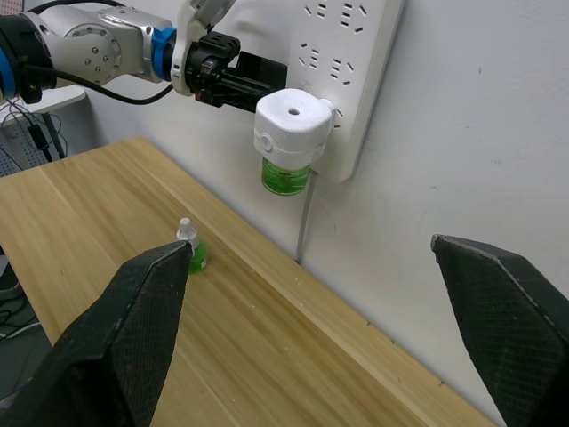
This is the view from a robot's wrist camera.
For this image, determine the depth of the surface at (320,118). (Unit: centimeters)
Approximately 26.2 cm.
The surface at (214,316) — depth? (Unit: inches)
Approximately 16.3 in.
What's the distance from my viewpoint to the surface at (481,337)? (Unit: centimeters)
Approximately 7.9 cm.
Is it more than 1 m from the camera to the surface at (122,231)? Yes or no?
No.
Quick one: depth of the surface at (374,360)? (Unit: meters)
Approximately 0.396 m.
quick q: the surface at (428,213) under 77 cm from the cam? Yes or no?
Yes.
